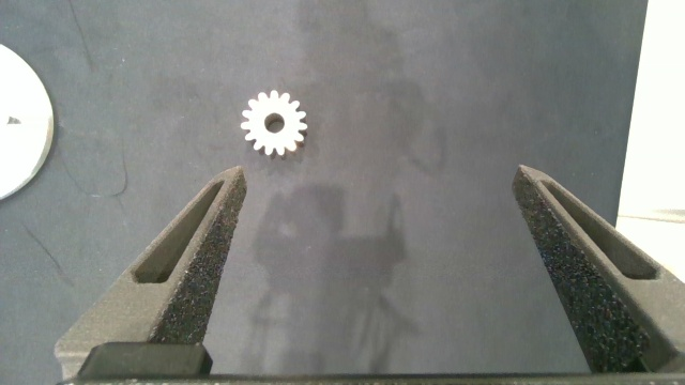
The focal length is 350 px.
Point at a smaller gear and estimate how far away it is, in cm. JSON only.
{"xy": [274, 108], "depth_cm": 26.8}
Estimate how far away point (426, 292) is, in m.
0.32
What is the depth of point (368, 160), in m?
0.31
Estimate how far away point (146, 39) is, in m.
0.28
